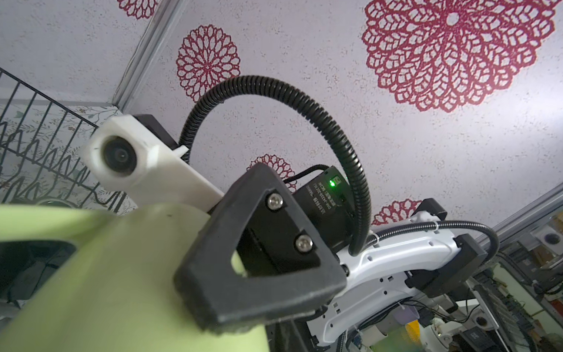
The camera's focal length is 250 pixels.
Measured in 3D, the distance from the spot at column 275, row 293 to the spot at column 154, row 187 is 10.7 centimetres.
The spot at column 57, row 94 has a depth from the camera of 61.6 centimetres.
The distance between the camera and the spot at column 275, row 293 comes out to 7.2 centimetres.
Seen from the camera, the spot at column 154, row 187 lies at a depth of 14.4 centimetres.
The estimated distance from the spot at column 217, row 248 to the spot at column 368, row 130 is 69.1 centimetres.
